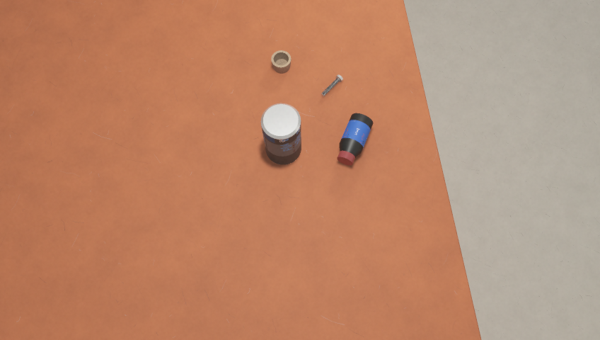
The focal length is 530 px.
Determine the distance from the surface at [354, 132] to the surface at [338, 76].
13.6 centimetres
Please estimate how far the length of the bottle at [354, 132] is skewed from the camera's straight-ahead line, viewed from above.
24 degrees
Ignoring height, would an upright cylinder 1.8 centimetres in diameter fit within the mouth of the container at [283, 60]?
Yes
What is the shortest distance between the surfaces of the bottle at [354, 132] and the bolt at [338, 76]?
7.0 centimetres
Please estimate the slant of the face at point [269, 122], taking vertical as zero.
90 degrees
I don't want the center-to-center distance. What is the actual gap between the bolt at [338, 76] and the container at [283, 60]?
8.2 centimetres
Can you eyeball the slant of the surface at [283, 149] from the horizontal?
90 degrees
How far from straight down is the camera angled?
21 degrees
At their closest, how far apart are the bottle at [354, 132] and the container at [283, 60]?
15.9 centimetres
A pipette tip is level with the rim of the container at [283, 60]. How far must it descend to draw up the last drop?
2.0 centimetres
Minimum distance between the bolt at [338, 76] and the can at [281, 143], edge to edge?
9.7 centimetres
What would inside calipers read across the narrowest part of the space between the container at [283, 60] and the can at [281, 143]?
12.5 centimetres
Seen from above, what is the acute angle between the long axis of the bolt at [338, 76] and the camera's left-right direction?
47 degrees
